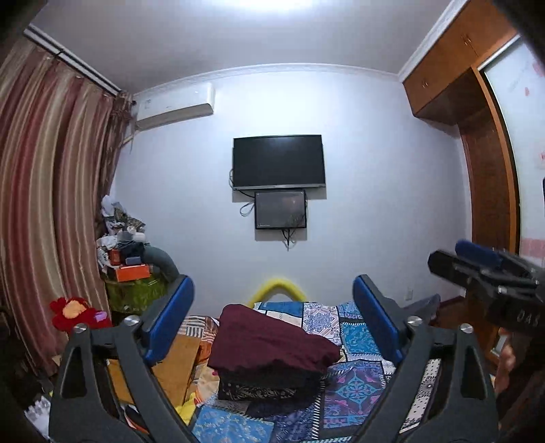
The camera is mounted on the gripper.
Of the dark patterned folded garment @ (267,383) and the folded maroon garment @ (273,340), which lies nearer to the camera? Answer in a sentence.
=> That would be the dark patterned folded garment.
Check whether the blue patchwork bedspread @ (358,340) lies at a greater depth than the smaller dark screen @ (281,209).
=> No
Which is further into the scene, pixel (213,115) or pixel (245,325)? Answer in a sentence.
=> Pixel (213,115) is further.
For this image, determine the depth of the air conditioner @ (175,107). Answer in a sentence.
=> Its depth is about 1.55 m.
Are the camera and the black television @ (278,162) separated by more than 0.72 m?
=> Yes
Let me know the depth of pixel (138,224). Tell me briefly.
=> Around 1.62 m.
